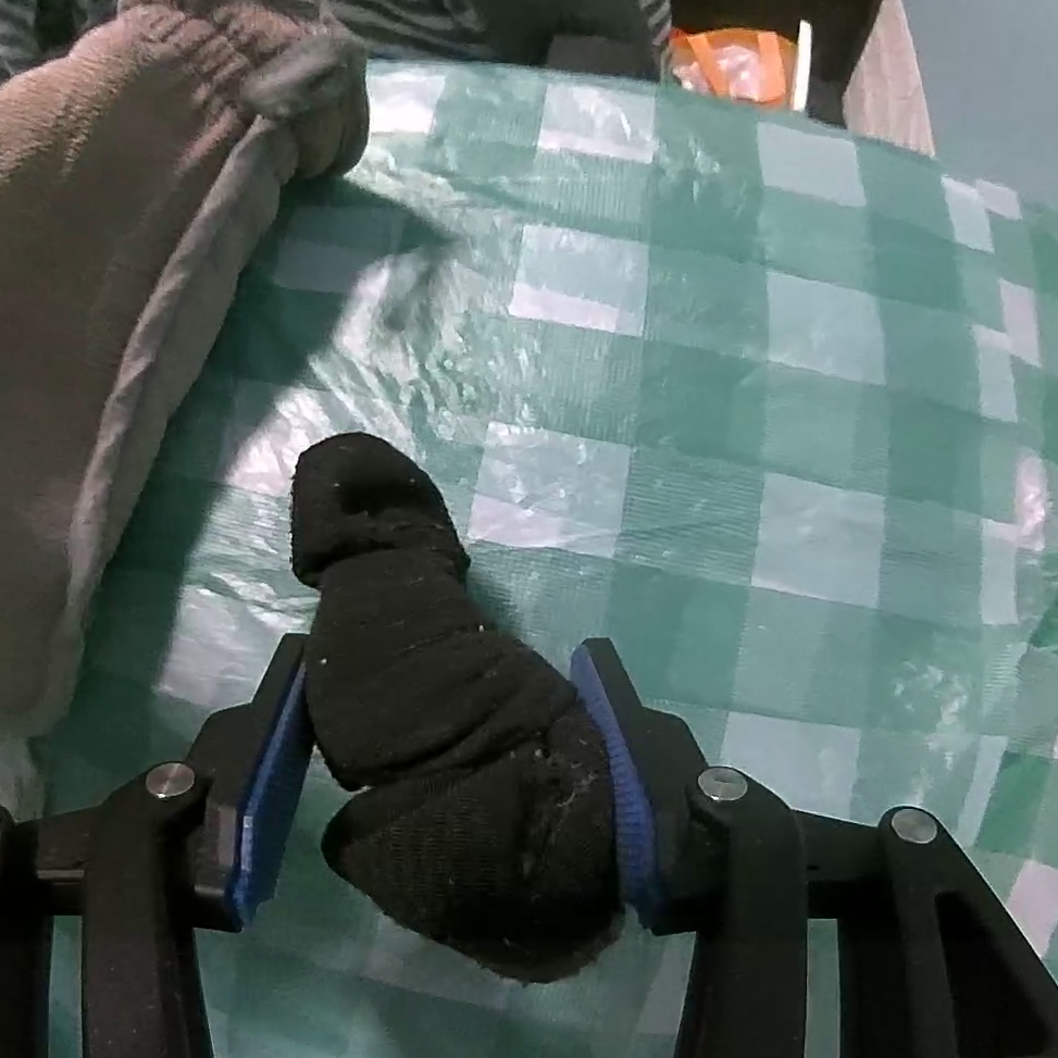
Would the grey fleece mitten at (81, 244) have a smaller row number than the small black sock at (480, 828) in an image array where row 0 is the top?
Yes.

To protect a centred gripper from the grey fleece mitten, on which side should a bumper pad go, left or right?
Left.

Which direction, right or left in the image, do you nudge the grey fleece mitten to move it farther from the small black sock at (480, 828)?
Left.

